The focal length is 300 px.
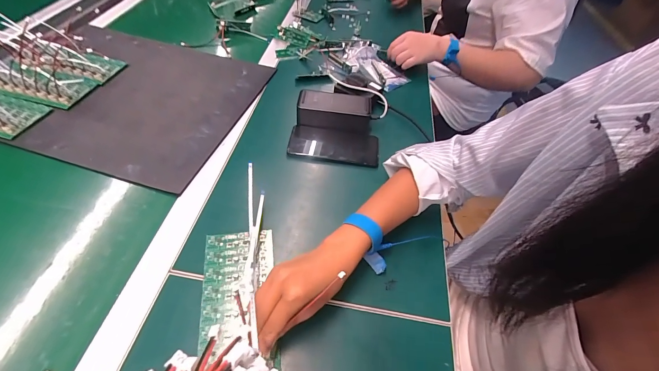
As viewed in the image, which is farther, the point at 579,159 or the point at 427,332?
the point at 427,332

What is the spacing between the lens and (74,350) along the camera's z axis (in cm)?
31.3

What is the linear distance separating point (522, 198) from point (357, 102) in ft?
1.044

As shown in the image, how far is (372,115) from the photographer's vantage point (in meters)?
0.552

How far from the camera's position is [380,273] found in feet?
1.267

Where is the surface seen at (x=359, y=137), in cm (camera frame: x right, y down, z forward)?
(5.4, -8.6, 53.7)

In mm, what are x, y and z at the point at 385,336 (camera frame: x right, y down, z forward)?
(64, 175, 346)

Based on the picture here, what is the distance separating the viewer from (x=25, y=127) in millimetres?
482

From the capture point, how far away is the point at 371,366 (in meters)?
0.327

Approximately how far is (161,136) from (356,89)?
345 mm

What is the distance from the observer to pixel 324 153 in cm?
50.1

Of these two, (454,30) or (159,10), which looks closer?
(454,30)

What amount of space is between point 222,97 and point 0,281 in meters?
0.399

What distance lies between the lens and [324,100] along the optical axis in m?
0.520

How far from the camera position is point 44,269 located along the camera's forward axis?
36.1 cm

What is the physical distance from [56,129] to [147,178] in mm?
197

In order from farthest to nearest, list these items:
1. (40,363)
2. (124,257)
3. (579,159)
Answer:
1. (124,257)
2. (40,363)
3. (579,159)

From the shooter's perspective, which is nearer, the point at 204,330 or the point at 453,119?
the point at 204,330

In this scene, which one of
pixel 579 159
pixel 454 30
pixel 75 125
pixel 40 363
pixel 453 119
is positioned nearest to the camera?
pixel 579 159

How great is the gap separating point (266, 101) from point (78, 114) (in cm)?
31.7

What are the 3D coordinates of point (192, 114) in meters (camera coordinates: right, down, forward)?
(-0.246, -0.128, 0.536)

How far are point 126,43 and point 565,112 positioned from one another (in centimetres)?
80.0

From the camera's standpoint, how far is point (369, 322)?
1.160 ft
